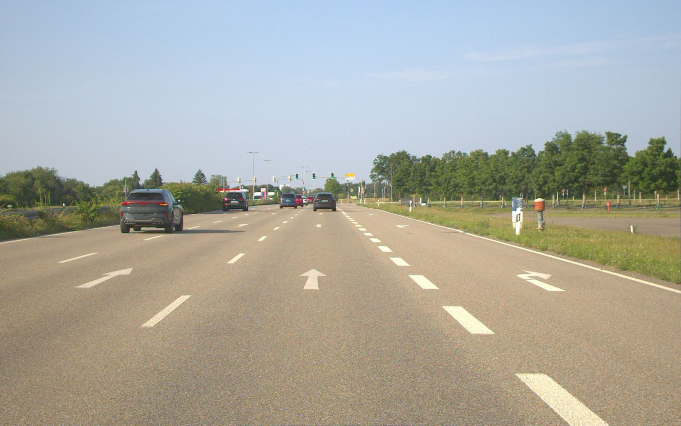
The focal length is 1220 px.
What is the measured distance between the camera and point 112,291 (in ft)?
59.3

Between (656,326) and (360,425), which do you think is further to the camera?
(656,326)

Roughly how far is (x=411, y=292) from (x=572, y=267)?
284 inches

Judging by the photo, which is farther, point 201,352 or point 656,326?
point 656,326

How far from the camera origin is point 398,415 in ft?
27.2

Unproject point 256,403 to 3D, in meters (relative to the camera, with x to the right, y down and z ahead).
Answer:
(-0.58, 1.38, 8.68)

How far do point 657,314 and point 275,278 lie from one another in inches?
300

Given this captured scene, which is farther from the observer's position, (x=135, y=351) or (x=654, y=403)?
(x=135, y=351)

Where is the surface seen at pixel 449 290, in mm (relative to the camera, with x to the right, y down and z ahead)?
(1706, 1249, 18633)

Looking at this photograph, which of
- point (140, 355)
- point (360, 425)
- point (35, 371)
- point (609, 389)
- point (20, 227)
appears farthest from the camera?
point (20, 227)

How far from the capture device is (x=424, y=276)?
840 inches

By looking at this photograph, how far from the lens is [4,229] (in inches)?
1478

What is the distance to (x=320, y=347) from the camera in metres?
11.8

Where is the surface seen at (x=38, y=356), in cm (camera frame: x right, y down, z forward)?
(-272, 133, 1103)

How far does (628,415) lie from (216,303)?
8746 mm

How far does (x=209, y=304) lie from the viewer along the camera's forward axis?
16248 millimetres

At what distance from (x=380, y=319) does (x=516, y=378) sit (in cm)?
461

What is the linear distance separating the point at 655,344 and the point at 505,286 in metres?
7.15

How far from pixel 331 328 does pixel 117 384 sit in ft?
14.1

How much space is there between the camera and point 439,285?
19371mm

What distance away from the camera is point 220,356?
1117 cm

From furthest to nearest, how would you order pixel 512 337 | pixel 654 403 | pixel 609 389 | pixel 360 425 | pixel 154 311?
pixel 154 311 → pixel 512 337 → pixel 609 389 → pixel 654 403 → pixel 360 425

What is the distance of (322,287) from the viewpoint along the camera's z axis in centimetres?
1899
